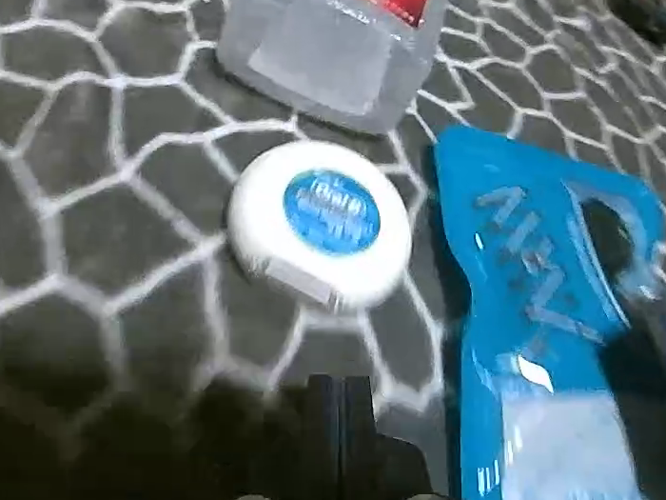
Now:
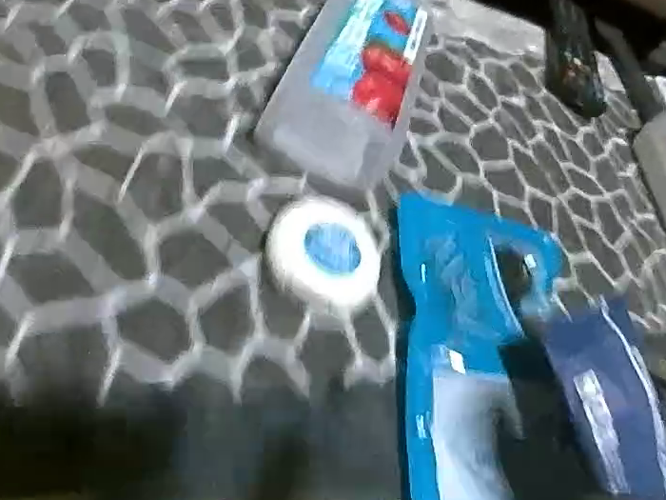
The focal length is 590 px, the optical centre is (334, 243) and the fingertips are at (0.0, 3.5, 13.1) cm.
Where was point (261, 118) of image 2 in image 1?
[223, 29]
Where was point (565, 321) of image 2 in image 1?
out of view
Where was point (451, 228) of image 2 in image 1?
[515, 177]
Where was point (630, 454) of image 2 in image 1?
out of view
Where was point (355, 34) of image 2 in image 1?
out of view
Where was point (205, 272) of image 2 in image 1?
[134, 265]
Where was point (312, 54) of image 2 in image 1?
out of view
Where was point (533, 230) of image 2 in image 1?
[622, 178]
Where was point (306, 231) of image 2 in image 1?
[291, 183]
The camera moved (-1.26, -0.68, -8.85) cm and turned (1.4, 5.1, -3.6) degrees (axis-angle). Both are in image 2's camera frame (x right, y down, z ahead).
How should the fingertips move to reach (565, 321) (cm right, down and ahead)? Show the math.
In image 1: out of view, so can't triangulate
Depth ≈ 24.0 cm
Right of the camera ≈ 10.0 cm
Down from the camera ≈ 3.4 cm
Offset = (right, down, depth) - fingertips = (10.0, 3.4, 24.0) - (0.0, 3.5, 13.1) = (10.0, -0.1, 10.9) cm
Is that point where the fingertips would close? no
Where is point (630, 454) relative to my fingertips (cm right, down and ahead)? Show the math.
In image 1: out of view, so can't triangulate
Depth ≈ 22.7 cm
Right of the camera ≈ 13.2 cm
Down from the camera ≈ 9.4 cm
Offset = (right, down, depth) - fingertips = (13.2, 9.4, 22.7) - (0.0, 3.5, 13.1) = (13.2, 5.9, 9.6) cm
Is that point where the fingertips would close? no
